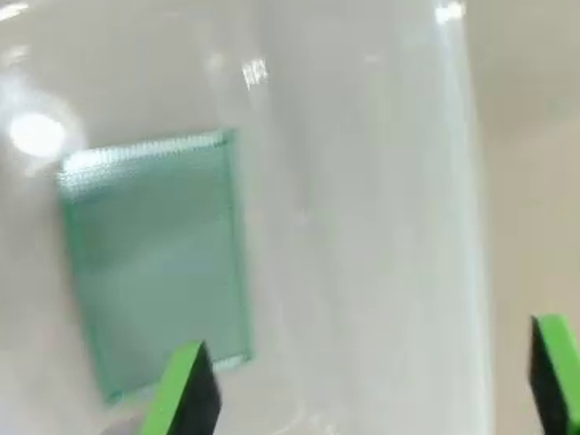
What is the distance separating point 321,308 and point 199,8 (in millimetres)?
173

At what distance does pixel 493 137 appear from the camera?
1.196 ft

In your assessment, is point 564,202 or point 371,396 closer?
point 371,396

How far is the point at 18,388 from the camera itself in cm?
24.2

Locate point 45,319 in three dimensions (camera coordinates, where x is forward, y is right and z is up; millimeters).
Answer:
(243, -111, -47)

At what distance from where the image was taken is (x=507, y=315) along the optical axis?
0.418 meters

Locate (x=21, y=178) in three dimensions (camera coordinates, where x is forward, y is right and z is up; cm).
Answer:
(22.6, -11.4, 1.5)

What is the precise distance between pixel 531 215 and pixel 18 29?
1.180ft

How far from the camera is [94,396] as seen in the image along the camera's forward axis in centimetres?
26.2

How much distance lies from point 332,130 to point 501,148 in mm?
162

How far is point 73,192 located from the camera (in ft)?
0.783

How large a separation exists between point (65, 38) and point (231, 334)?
16.6 centimetres

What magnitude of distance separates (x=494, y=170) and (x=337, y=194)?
0.453ft

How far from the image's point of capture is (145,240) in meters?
0.260

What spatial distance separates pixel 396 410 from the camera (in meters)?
0.373

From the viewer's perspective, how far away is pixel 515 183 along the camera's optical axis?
388mm

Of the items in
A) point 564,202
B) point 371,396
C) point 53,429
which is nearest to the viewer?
point 53,429

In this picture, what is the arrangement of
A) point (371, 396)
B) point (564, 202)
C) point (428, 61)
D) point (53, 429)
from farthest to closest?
point (564, 202) > point (371, 396) > point (53, 429) > point (428, 61)

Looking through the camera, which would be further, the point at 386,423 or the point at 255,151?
the point at 386,423

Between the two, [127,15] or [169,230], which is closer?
[127,15]

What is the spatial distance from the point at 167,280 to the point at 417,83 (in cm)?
14.7

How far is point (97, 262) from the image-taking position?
9.87 inches

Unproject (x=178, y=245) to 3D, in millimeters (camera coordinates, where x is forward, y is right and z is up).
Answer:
(270, -53, -13)
